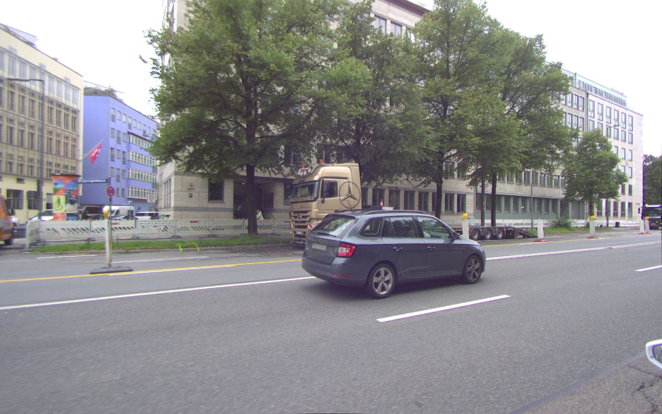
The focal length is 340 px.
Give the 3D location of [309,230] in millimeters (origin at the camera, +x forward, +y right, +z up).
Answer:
(5132, -372, -301)

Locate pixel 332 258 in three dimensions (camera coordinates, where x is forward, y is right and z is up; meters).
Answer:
(5.17, -0.01, -0.72)

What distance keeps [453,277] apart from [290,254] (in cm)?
411

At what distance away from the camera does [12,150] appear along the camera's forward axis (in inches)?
1349

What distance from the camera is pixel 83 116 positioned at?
1953 inches

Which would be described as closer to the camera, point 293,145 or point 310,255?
point 310,255

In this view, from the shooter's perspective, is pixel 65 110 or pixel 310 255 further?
pixel 65 110

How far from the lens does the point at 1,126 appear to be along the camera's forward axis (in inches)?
1302

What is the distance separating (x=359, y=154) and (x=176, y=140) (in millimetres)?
10621

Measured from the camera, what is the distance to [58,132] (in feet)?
133

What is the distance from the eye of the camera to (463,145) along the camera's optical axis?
69.8ft

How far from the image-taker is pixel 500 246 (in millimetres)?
14859

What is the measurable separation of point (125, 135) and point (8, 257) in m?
50.4

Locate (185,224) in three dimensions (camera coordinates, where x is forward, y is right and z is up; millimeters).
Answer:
(21377, -9314, -911)

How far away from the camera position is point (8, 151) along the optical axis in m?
34.0

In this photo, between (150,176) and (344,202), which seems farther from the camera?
(150,176)

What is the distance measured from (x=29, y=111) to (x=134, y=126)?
69.1 feet

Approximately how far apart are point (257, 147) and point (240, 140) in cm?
231

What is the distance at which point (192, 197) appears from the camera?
23.4m

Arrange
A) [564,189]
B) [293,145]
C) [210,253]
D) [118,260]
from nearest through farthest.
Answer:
[118,260] → [210,253] → [293,145] → [564,189]

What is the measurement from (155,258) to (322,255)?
310 inches

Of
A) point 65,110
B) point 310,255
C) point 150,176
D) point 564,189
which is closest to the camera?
point 310,255

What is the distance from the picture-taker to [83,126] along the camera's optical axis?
49563mm
